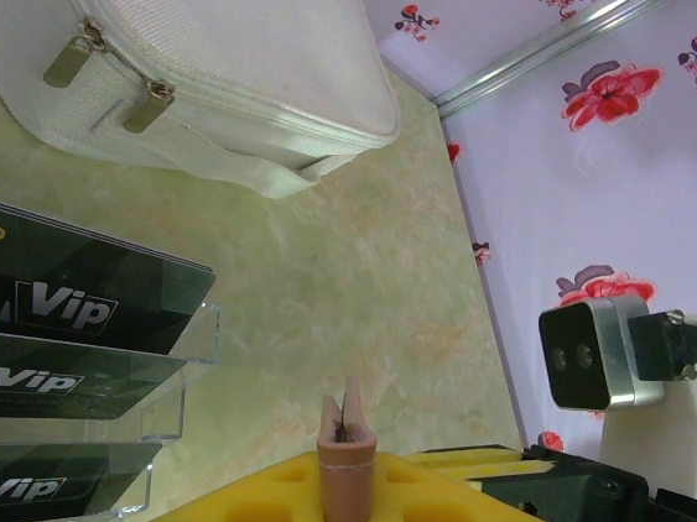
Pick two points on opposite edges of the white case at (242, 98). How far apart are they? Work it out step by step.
Actual size ~ 25.8 cm
Opposite edges: (3, 98), (394, 98)
Size in the image = 394 - 3 = 391 px
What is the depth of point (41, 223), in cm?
13.0
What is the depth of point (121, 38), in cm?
19.6
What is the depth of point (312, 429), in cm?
34.8
